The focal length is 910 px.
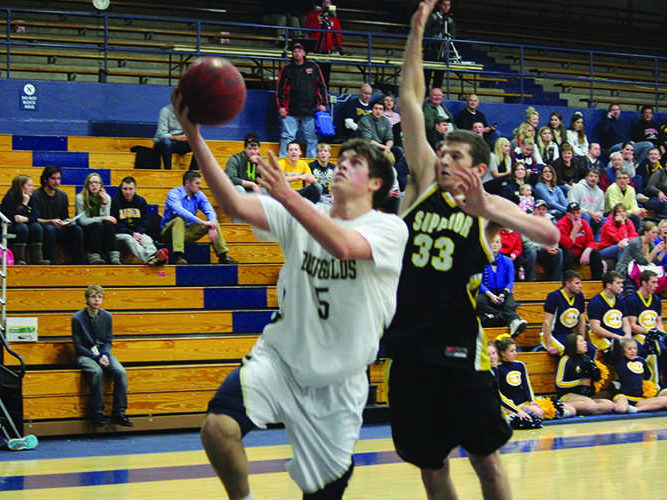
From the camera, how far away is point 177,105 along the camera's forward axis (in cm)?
318

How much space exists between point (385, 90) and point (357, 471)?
9.20 m

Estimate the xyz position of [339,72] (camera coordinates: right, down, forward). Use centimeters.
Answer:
(11, -328, 1683)

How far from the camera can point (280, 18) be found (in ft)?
51.3

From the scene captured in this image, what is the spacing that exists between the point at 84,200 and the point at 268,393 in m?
6.77

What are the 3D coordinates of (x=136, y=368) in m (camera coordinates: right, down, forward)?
(-1.84, 1.11, 8.52)

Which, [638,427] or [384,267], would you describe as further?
[638,427]

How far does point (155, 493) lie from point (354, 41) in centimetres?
1355

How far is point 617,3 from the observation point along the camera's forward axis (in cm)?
2168

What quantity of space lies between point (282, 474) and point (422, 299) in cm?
287

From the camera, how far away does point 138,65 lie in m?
15.7

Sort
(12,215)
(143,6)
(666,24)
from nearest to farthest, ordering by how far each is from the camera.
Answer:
(12,215), (143,6), (666,24)

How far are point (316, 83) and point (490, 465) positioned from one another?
9668mm

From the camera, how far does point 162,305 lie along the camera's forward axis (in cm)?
951

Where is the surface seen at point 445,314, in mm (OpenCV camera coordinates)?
(462, 266, 3756)

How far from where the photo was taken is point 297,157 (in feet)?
36.8

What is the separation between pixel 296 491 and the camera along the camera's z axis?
563 cm

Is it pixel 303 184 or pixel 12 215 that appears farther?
pixel 303 184

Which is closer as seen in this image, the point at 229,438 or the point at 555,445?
the point at 229,438

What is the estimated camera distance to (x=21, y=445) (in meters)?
7.43

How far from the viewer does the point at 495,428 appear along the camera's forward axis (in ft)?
12.1

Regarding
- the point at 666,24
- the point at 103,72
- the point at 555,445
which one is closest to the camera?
the point at 555,445

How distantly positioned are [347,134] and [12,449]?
23.6 ft
